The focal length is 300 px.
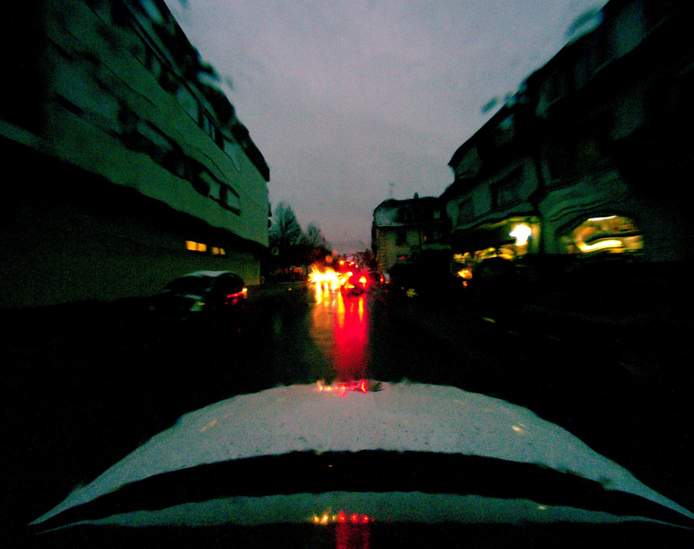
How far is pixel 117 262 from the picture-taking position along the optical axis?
9.41m

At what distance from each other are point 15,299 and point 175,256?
6322 millimetres

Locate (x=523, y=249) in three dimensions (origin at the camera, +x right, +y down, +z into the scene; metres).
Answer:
(9.08, -1.26, 14.96)

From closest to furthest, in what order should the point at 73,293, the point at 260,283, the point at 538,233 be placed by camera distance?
the point at 73,293 → the point at 538,233 → the point at 260,283

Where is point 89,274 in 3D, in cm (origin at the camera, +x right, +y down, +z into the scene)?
(-705, 1, 834)

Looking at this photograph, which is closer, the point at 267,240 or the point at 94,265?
the point at 94,265

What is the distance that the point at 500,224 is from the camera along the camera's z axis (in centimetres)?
1542

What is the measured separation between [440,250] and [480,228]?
16105 millimetres

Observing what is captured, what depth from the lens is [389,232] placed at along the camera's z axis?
34038 mm

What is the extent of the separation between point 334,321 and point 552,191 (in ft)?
34.3

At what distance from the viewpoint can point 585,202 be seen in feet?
34.2

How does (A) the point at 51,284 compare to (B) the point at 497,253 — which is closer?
(A) the point at 51,284

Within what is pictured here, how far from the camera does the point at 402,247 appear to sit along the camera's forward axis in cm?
3390

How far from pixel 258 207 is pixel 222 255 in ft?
21.4

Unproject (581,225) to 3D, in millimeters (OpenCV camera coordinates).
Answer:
(8809, -1790, 10852)

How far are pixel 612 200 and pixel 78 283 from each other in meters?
16.0

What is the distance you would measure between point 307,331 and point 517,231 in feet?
36.7

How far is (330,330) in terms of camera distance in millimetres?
7794

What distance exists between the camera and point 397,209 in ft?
118

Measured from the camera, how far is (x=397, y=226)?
33.6 meters

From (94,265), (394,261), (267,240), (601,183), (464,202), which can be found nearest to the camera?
(94,265)

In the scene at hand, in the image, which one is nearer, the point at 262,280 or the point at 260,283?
the point at 260,283

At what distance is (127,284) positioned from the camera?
9.81 m
